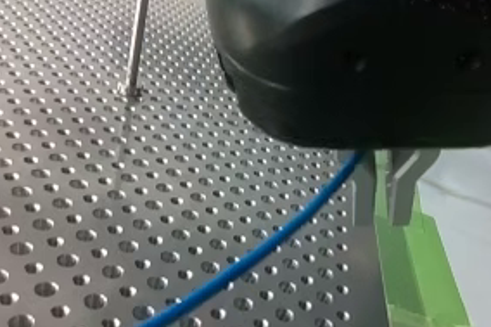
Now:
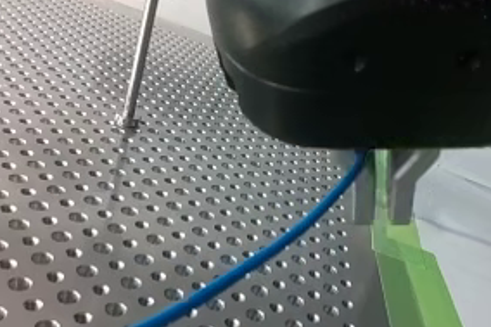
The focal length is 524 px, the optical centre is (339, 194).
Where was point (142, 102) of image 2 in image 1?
[145, 71]
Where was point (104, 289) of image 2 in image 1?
[103, 253]
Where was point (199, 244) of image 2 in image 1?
[197, 210]
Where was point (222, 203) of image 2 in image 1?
[221, 170]
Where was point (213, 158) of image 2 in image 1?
[215, 125]
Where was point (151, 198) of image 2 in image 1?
[151, 165]
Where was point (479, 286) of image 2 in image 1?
[479, 249]
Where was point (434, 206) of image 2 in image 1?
[439, 169]
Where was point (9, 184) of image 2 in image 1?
[13, 153]
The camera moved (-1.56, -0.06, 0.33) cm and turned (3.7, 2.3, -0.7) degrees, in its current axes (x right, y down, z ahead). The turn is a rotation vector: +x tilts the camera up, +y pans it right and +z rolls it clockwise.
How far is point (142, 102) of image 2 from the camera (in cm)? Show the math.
In image 1: (145, 71)
Lens distortion: small
With the camera's turn undone = (145, 71) rotated by (-3.7, -2.3, 0.7) degrees = (125, 102)
Shift in x = 125 − 142 = -17 px
Pixels from centre = 125 − 339 = -214 px
Depth = (focal length × move right − pixels from centre × move ahead) ÷ shift = (524 × (-1.56) − (-214) × 0.33) ÷ (-17) = (-817.44 − (-70.62)) ÷ (-17) = -746.82 ÷ (-17) = 43.9 cm
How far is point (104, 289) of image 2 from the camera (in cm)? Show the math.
In image 1: (103, 253)
Lens distortion: small
With the camera's turn undone = (103, 253) rotated by (-3.7, -2.3, 0.7) degrees = (74, 286)
Shift in x = 74 − 104 = -30 px
Pixels from centre = 74 − 339 = -265 px
Depth = (focal length × move right − pixels from centre × move ahead) ÷ shift = (524 × (-1.56) − (-265) × 0.33) ÷ (-30) = (-817.44 − (-87.45)) ÷ (-30) = -729.99 ÷ (-30) = 24.3 cm
